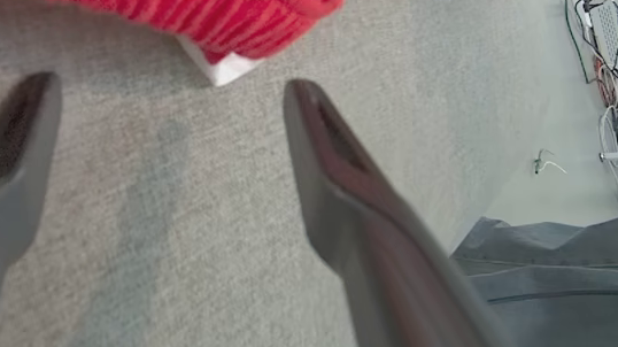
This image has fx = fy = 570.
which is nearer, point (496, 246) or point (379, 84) Point (379, 84) is in front.
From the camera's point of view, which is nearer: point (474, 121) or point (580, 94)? Point (474, 121), I think.
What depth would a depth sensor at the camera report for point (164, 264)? Roughly 13.0 cm from the viewpoint.
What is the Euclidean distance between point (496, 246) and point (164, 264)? approx 73.9 cm
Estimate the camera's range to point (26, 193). The camera is 7.9 cm from point (26, 193).
